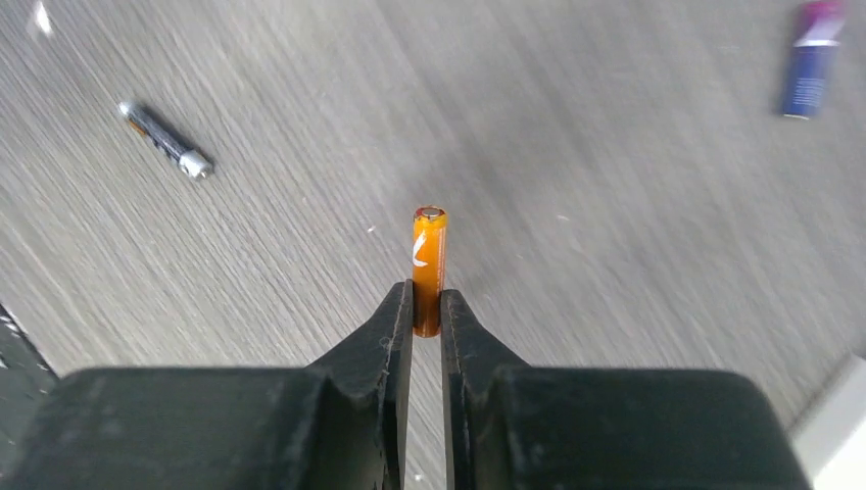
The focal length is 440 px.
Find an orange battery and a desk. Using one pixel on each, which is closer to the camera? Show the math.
Orange battery: at (429, 260), depth ~ 13.5 cm
Desk: at (613, 255), depth ~ 19.8 cm
Compare the depths: 13.5 < 19.8
Closer: orange battery
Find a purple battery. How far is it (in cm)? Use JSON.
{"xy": [813, 62], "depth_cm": 17.3}
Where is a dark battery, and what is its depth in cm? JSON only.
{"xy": [164, 139], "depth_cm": 19.1}
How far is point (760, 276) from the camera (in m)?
0.20
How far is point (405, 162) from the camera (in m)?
0.19
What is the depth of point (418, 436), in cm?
21.6
